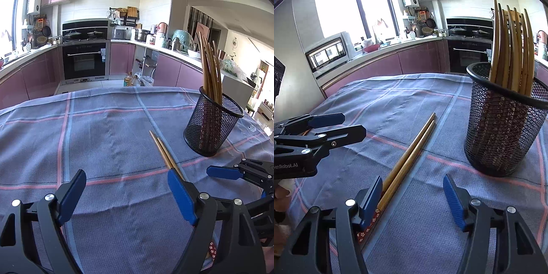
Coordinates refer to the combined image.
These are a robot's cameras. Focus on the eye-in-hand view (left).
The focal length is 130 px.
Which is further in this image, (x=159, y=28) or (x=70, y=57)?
(x=70, y=57)

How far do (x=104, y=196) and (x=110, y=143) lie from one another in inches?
3.44

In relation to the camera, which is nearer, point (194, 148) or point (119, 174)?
point (119, 174)

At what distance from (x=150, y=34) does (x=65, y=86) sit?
1.685m

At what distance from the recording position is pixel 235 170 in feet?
0.471

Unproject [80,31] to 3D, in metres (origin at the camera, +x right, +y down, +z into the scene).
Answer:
(-0.963, -1.914, 1.598)

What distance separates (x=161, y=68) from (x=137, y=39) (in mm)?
999

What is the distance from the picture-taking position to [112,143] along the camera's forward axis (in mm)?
202

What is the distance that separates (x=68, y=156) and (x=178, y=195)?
15.5 centimetres

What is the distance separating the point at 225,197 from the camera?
0.153 meters

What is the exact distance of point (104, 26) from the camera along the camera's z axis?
1.750 meters

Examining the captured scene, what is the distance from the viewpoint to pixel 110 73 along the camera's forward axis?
217.8cm

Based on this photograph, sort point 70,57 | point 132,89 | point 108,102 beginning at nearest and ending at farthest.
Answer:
point 108,102, point 132,89, point 70,57

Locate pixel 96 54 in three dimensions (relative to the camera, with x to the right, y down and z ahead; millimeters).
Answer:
(-660, -1421, 1818)

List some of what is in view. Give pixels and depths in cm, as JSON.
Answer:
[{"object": "oven", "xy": [83, 61], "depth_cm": 183.2}]

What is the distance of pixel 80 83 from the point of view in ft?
6.681

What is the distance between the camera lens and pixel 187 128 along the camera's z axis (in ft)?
0.766

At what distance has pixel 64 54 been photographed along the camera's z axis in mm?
1593
